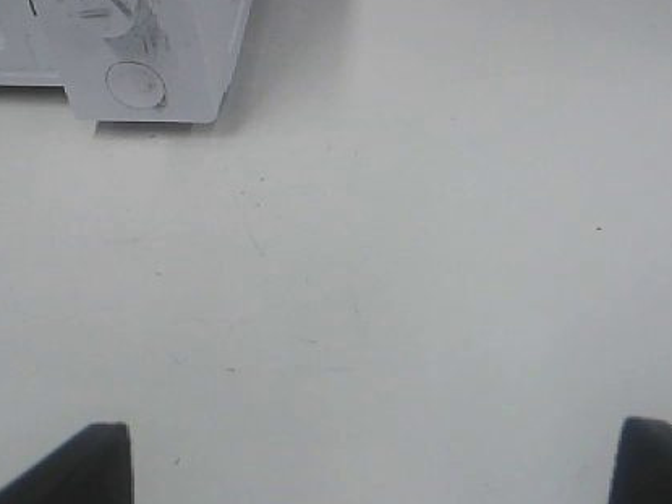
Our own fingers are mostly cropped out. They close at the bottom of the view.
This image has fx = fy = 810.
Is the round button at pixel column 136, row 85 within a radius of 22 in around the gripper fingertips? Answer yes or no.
yes
